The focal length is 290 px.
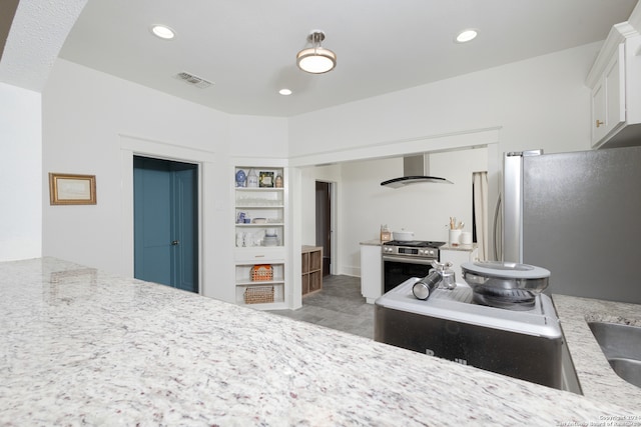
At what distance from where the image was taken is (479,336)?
41.9 inches

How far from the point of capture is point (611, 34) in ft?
5.35

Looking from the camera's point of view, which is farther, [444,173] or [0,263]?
[444,173]

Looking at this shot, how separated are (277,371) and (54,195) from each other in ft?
9.53

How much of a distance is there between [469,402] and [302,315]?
3657 mm

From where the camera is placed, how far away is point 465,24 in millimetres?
1975

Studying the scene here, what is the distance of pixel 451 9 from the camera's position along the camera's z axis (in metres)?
1.82

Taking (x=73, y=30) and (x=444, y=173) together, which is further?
(x=444, y=173)

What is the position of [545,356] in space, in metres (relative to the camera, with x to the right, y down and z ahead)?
(0.75, 0.48, 0.95)

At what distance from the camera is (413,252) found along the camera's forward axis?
3.95m

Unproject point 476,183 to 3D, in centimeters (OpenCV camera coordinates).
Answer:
(268, -52, 490)

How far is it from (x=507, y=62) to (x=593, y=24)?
0.58 m

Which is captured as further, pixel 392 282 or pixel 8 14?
pixel 392 282

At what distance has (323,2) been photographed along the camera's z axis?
175 centimetres

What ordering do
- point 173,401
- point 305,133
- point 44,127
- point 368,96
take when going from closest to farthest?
point 173,401, point 44,127, point 368,96, point 305,133

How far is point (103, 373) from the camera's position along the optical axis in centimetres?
42

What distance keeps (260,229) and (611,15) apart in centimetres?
392

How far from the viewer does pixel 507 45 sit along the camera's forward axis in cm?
223

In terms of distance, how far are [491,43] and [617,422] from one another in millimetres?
2621

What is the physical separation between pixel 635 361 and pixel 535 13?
2048mm

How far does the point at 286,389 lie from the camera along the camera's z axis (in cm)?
39

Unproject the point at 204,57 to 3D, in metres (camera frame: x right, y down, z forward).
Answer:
(-0.97, -1.32, 2.40)

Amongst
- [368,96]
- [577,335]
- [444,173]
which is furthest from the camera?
[444,173]
